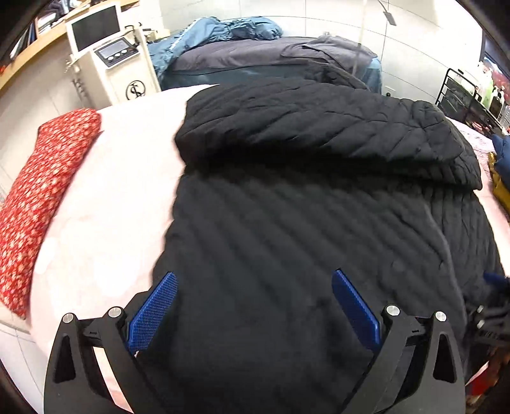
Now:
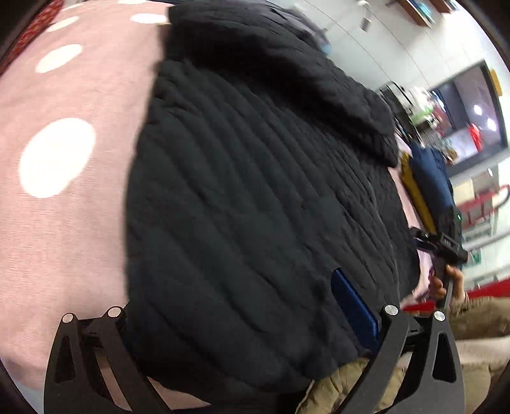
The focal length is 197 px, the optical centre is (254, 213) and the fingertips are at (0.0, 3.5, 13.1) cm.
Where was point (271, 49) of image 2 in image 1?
[254, 136]
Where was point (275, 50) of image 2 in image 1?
[259, 134]
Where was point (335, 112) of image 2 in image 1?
[376, 162]
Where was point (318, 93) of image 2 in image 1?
[339, 153]
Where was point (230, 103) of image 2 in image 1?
[232, 215]
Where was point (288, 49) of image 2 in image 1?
[279, 120]
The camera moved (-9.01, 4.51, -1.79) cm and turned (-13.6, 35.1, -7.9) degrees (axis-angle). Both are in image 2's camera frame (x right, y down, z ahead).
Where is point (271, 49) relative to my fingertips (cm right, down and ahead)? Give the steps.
In image 1: (254, 136)
Lens distortion: noticeable, but triangulation still works here
Without the rotation = (254, 136) rotated by (13.6, -35.1, 7.9) degrees = (125, 39)
Disparity in x = 125 − 271 = -146 px
Pixels from centre = 125 − 254 = -129 px
Depth = (focal length × move right − pixels from centre × move ahead) / disparity = (197 × (-9.01) − (-129) × (-1.79)) / (-146) = (-1774.97 − 230.91) / (-146) = -2005.88 / (-146) = 13.7 cm
Right of the camera ≈ 1.6 cm
Down from the camera ≈ -15.4 cm
Offset = (right, down, depth) − fingertips = (1.6, -15.4, 13.7) − (0.0, 3.5, 13.1) = (1.6, -18.9, 0.6) cm
Between the fingers? no
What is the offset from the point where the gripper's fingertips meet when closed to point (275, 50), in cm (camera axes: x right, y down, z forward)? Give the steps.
In image 1: (259, 134)
Lens distortion: noticeable, but triangulation still works here
Without the rotation = (259, 134) rotated by (13.6, -35.1, 7.9) degrees = (133, 40)
Disparity in x = 133 − 275 = -142 px
Pixels from centre = 133 − 254 = -121 px
Depth = (focal length × move right − pixels from centre × move ahead) / disparity = (197 × (-9.01) − (-121) × (-1.79)) / (-142) = (-1774.97 − 216.59) / (-142) = -1991.56 / (-142) = 14.0 cm
Right of the camera ≈ 2.1 cm
Down from the camera ≈ -15.6 cm
Offset = (right, down, depth) − fingertips = (2.1, -15.6, 14.0) − (0.0, 3.5, 13.1) = (2.1, -19.1, 0.9) cm
Between the fingers? no
